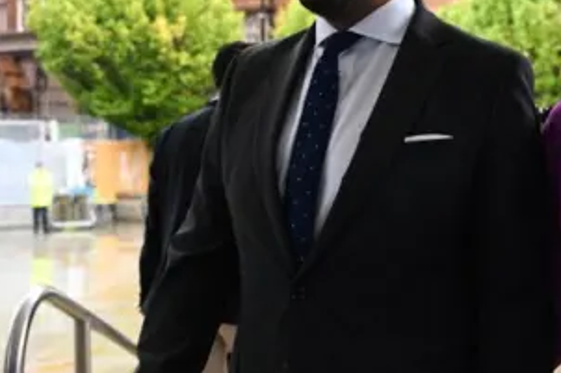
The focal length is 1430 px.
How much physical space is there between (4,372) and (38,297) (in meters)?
0.25

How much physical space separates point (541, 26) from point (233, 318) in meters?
38.7

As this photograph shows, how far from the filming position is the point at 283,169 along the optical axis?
2.54 metres

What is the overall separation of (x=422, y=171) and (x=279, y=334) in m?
0.38

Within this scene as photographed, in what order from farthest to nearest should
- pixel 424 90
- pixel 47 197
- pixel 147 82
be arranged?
pixel 147 82
pixel 47 197
pixel 424 90

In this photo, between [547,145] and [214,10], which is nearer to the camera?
[547,145]

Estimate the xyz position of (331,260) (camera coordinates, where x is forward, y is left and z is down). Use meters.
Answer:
(2.38, -0.09, 0.12)

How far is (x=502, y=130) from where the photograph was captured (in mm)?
2414

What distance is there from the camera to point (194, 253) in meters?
2.75

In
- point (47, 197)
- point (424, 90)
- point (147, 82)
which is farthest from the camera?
point (147, 82)

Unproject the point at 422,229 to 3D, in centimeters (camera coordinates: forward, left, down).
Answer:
(238, -24, 7)

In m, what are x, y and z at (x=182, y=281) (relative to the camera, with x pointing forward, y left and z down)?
(2.74, 0.19, 0.18)

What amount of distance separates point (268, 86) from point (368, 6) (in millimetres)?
269

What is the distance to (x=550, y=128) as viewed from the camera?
264 centimetres

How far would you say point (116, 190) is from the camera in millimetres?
36933

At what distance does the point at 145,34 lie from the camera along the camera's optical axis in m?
47.0

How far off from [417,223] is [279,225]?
0.81 feet

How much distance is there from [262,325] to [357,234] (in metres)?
0.26

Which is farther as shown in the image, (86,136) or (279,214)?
(86,136)

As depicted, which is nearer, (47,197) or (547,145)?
(547,145)

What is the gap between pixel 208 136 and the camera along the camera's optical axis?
2.82m

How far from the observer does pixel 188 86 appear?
4726 centimetres

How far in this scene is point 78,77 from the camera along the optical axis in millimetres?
47987
